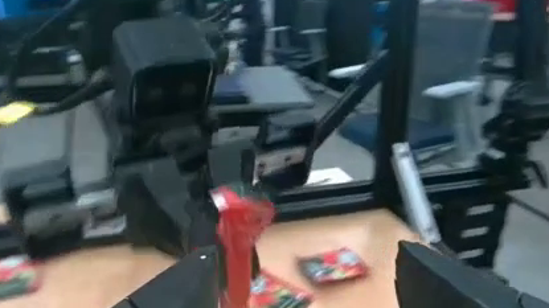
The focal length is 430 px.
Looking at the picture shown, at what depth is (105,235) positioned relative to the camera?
0.551 meters

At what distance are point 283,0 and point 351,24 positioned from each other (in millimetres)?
1202

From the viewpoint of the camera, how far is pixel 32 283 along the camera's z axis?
0.471m

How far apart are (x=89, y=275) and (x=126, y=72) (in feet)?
1.190

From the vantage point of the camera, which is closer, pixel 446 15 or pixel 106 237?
pixel 106 237

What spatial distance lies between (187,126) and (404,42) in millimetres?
426

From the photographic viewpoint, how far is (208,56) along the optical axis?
226 millimetres

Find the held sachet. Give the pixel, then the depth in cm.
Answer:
[236, 249], 17.9 cm

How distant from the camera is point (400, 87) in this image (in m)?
0.604

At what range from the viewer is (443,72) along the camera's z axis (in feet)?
6.614

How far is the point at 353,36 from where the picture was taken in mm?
4372

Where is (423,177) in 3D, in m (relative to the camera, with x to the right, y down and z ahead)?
(0.252, 0.041, 0.729)

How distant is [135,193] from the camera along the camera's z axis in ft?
0.707

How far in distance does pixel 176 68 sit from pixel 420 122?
6.492 ft

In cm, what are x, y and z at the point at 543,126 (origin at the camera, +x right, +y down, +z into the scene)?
(41.7, -4.3, 67.5)

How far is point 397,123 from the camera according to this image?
622 millimetres

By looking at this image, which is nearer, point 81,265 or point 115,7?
point 115,7

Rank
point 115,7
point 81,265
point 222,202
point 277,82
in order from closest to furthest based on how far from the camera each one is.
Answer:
point 222,202 → point 115,7 → point 81,265 → point 277,82
